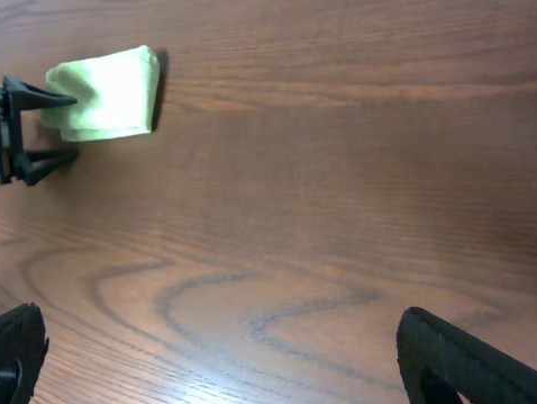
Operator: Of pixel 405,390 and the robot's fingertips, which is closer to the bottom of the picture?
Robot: pixel 405,390
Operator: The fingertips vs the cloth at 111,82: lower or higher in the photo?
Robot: lower
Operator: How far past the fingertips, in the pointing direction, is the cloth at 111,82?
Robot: 0.404 metres
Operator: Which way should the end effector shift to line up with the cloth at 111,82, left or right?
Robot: left
